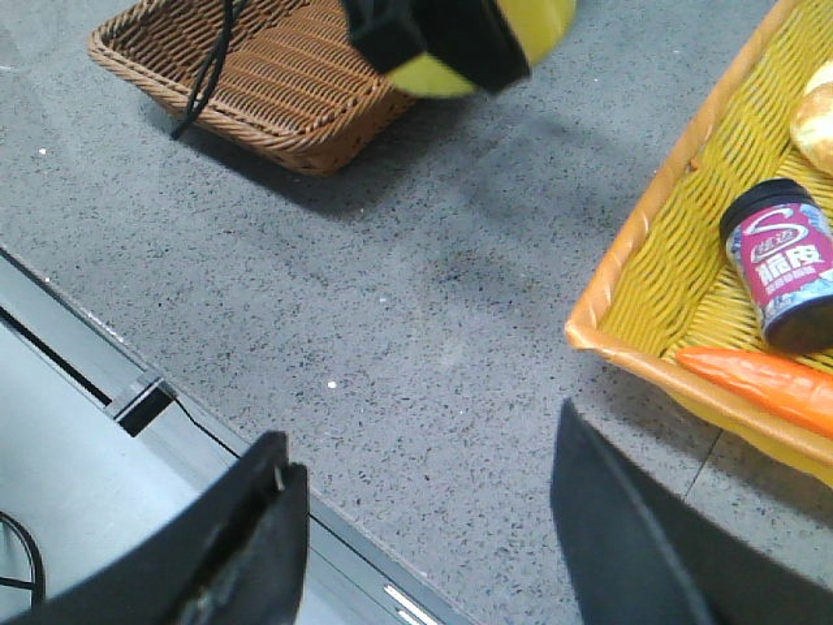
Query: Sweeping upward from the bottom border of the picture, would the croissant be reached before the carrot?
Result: No
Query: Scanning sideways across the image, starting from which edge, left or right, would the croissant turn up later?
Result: Left
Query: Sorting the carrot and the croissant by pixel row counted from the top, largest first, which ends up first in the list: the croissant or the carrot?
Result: The carrot
